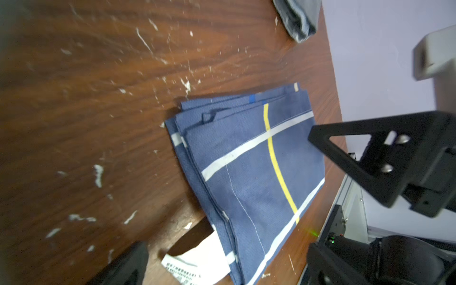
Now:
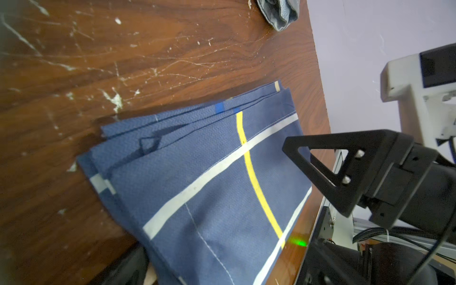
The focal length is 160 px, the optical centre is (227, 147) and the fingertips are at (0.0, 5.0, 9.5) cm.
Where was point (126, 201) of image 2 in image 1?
[193, 152]
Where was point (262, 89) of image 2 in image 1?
[284, 88]
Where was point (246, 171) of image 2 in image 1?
[269, 153]
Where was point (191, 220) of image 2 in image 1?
[229, 179]
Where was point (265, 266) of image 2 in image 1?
[282, 232]
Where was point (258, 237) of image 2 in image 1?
[277, 208]
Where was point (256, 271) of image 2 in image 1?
[274, 234]
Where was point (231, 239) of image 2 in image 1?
[256, 203]
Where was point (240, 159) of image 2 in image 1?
[264, 142]
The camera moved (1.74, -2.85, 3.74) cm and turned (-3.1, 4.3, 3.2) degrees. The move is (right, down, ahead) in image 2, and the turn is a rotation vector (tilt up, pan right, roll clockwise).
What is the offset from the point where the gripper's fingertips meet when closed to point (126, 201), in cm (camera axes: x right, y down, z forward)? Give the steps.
Match in image 1: (193, 152)
Lens distortion: small
Corrected for the turn = (193, 152) rotated by (3.1, -4.3, -3.2) degrees = (180, 146)
Disparity in y = 146 - 201 = -55 px
Pixels from centre = 146 - 147 = -1 px
Depth = (focal length × move down - pixels from centre × move ahead) / disparity = (160 × (-2.85) - (-1) × 3.74) / (-55) = (-456 - (-3.74)) / (-55) = -452.26 / (-55) = 8.2 cm
Right of the camera ≈ -5.2 cm
Down from the camera ≈ 2.6 cm
Offset = (right, down, depth) - fingertips = (-5.2, 2.6, 8.2) - (0.0, 5.0, 9.5) = (-5.2, -2.4, -1.3) cm
Between the fingers? no
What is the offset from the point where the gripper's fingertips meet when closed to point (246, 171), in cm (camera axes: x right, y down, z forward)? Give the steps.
Match in image 1: (269, 153)
Lens distortion: small
Corrected for the turn = (269, 153) rotated by (3.1, -4.3, -3.2) degrees = (256, 142)
Disparity in y = 142 - 171 = -29 px
Pixels from centre = 142 - 147 = -5 px
Depth = (focal length × move down - pixels from centre × move ahead) / disparity = (160 × (-2.85) - (-5) × 3.74) / (-29) = (-456 - (-18.7)) / (-29) = -437.3 / (-29) = 15.1 cm
Right of the camera ≈ 1.8 cm
Down from the camera ≈ 2.1 cm
Offset = (right, down, depth) - fingertips = (1.8, 2.1, 15.1) - (0.0, 5.0, 9.5) = (1.8, -2.9, 5.6) cm
Between the fingers? no
